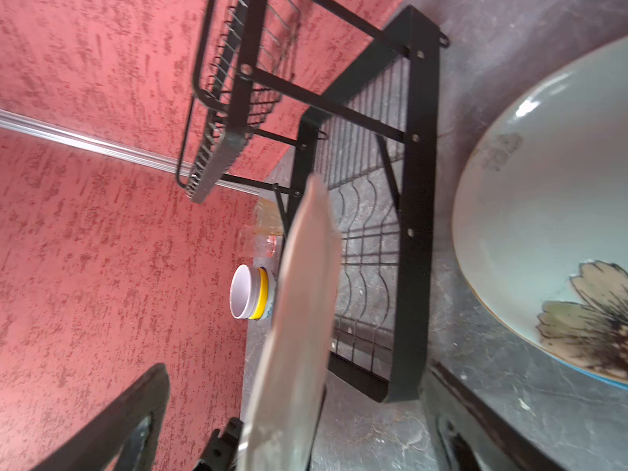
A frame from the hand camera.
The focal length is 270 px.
- Tell me the along-axis distance from the gripper's tips to the cream floral plate seen at (564, 205). (in millimetres) A rough figure will do. Just the number.
= 118
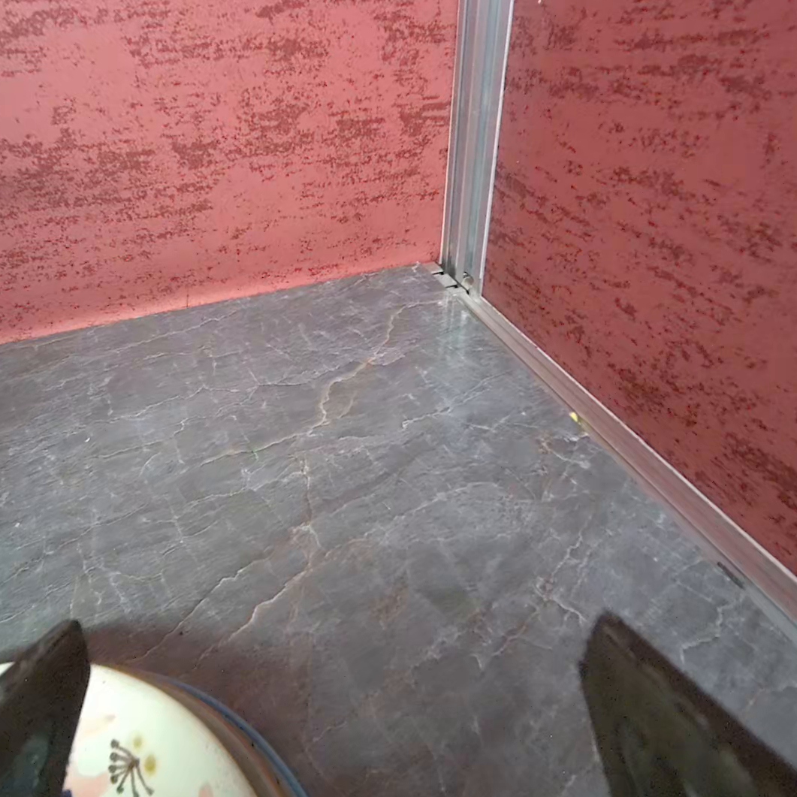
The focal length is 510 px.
- Tell me the along-axis distance from the gripper's tips to the cream floral plate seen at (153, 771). (in millimetres) A rough figure will do. Just the number.
= 27
